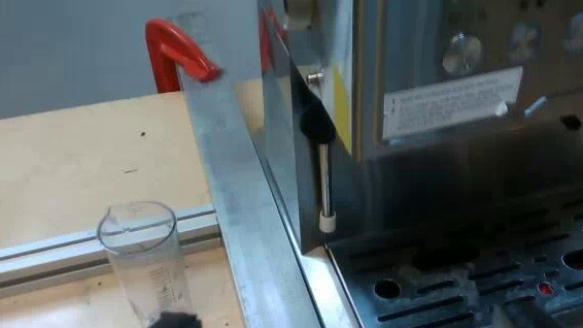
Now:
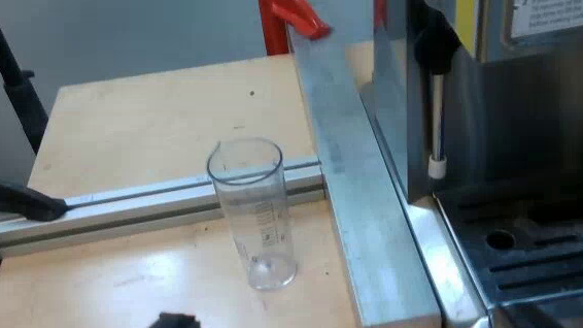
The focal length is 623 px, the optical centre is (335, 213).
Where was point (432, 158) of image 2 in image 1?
[322, 214]
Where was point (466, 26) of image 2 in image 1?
[343, 127]
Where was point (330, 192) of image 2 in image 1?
[226, 244]
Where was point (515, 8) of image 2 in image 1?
[385, 116]
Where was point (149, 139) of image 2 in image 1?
[34, 187]
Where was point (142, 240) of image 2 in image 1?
[31, 300]
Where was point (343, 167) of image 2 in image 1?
[238, 219]
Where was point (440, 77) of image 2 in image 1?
[325, 145]
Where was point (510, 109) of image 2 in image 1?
[391, 168]
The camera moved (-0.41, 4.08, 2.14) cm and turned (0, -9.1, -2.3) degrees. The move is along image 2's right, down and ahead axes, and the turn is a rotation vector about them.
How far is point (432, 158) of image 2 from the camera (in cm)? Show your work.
In image 1: (322, 214)
Lens distortion: small
Corrected for the turn = (322, 214) rotated by (0, 9.1, 2.3) degrees = (421, 215)
Parallax in y = 215 - 158 = 57 px
Pixels from centre = 215 - 213 = 2 px
Depth = (focal length * move down - pixels from centre * move ahead) / parallax = (623 * 4.08 - 2 * 2.14) / 57 = (2541.84 - 4.28) / 57 = 2537.56 / 57 = 44.5 cm
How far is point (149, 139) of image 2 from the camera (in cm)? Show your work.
In image 1: (34, 187)
Lens distortion: small
Corrected for the turn = (34, 187) rotated by (0, 9.1, 2.3) degrees = (149, 179)
Parallax in y = 179 - 139 = 40 px
Pixels from centre = 179 - 213 = -34 px
Depth = (focal length * move down - pixels from centre * move ahead) / parallax = (623 * 4.08 - (-34) * 2.14) / 40 = (2541.84 - (-72.76)) / 40 = 2614.6 / 40 = 65.4 cm
